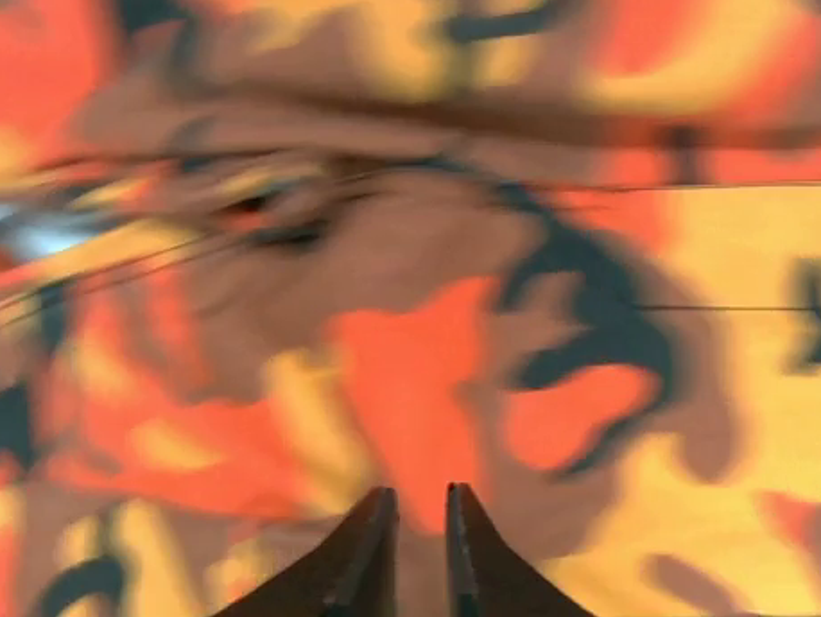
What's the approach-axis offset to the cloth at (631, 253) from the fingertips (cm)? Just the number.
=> 14
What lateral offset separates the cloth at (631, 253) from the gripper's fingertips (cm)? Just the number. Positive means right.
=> 8
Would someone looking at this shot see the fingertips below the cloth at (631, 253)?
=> yes
